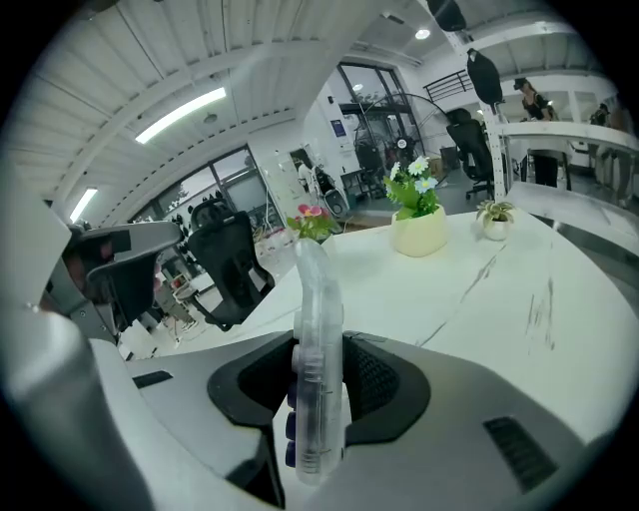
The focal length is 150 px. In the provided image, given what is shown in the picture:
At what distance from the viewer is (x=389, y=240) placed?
1.146 ft

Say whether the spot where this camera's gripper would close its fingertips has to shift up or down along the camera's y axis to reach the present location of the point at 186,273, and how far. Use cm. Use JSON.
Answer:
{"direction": "down", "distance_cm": 34.3}

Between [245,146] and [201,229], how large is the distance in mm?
3319

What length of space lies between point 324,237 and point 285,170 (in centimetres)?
284.3

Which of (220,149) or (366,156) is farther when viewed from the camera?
(366,156)

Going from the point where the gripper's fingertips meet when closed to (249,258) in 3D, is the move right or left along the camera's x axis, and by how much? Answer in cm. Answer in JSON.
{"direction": "left", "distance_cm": 49.5}

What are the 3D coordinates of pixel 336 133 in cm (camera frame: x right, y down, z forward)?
(38.6, -299.7, 301.8)

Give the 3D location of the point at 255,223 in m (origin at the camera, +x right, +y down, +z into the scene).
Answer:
(-1.528, -0.800, 3.292)

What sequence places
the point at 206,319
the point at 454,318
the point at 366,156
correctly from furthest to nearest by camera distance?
the point at 366,156 → the point at 206,319 → the point at 454,318

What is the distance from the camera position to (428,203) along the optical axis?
0.22 meters

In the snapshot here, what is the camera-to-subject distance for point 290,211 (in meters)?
2.88

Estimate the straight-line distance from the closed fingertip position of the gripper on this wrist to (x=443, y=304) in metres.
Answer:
0.17

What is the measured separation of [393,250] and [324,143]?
3.76 m

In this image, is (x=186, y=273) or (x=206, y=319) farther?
(x=186, y=273)

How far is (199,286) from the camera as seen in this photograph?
2.87 metres

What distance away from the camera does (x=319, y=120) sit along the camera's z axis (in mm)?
2807

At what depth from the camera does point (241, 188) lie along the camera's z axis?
2992 mm

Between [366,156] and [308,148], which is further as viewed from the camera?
[366,156]

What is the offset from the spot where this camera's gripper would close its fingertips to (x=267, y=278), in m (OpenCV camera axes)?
(-0.409, 0.114, 1.015)

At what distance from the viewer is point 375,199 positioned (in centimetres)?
324.6

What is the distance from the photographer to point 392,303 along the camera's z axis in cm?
20.3

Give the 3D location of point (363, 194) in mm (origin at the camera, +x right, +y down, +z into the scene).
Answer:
(1084, -1600, 3561)

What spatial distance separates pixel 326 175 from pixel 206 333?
2914 mm

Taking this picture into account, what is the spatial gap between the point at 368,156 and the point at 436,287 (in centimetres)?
419.9

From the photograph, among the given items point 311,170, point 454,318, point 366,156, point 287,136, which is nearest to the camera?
point 454,318

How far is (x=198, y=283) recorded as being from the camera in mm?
2856

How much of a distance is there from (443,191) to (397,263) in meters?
2.94
